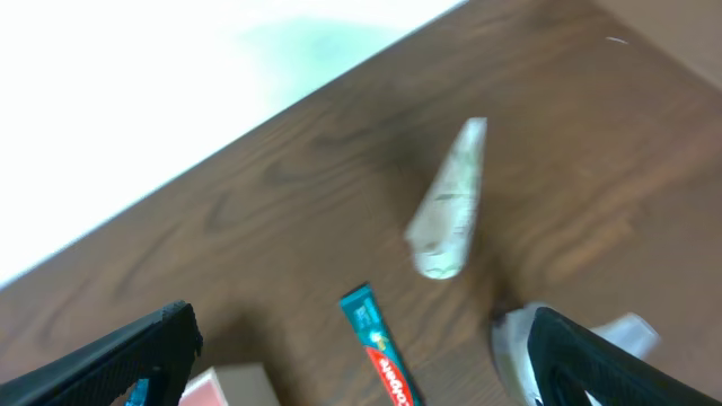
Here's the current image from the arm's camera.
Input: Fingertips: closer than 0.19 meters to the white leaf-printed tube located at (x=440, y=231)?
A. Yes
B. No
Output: A
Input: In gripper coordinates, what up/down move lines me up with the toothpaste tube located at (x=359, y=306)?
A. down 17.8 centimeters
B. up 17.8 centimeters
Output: A
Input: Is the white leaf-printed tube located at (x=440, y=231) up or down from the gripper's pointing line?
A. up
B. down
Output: B
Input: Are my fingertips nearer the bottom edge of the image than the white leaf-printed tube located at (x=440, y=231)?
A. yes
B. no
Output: A
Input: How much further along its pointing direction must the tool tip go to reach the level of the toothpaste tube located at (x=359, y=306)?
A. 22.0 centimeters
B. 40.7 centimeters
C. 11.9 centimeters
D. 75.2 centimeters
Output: A
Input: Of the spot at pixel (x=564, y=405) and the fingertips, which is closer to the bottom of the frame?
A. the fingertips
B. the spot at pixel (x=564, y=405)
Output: B
